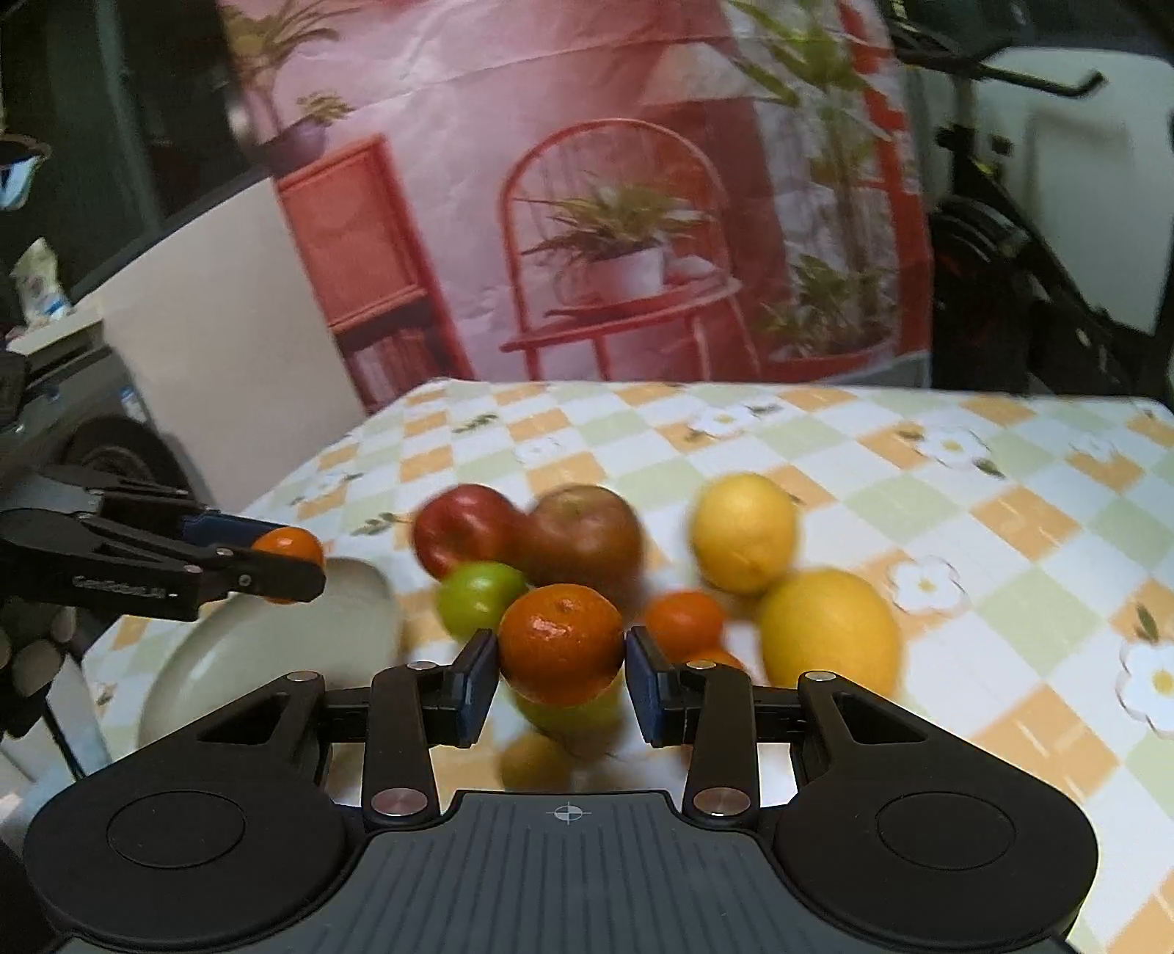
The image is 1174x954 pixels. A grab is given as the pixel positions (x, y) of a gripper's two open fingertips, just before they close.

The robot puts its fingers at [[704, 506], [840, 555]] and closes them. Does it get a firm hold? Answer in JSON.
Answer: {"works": true}

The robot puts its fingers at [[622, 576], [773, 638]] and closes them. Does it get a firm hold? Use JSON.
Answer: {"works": false, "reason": "misses"}

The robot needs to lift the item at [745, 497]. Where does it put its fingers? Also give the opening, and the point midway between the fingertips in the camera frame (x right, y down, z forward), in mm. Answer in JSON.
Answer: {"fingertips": [[668, 556], [822, 541]], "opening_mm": 76, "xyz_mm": [88, 17, 252]}

